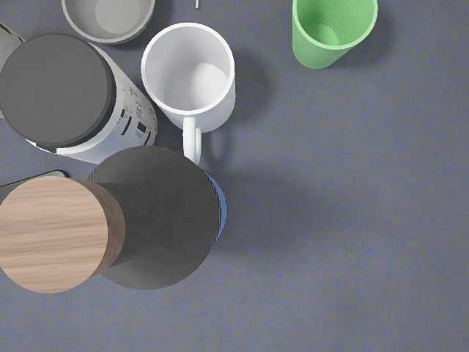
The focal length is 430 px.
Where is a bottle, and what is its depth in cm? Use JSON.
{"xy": [100, 224], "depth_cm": 11.0}
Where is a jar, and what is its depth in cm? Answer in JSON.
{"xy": [73, 100], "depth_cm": 27.1}
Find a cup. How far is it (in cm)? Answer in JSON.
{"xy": [330, 28], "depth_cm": 41.5}
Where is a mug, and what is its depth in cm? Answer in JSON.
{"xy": [190, 80], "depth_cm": 41.3}
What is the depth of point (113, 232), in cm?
11.4
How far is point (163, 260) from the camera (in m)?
0.189
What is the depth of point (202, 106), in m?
0.412
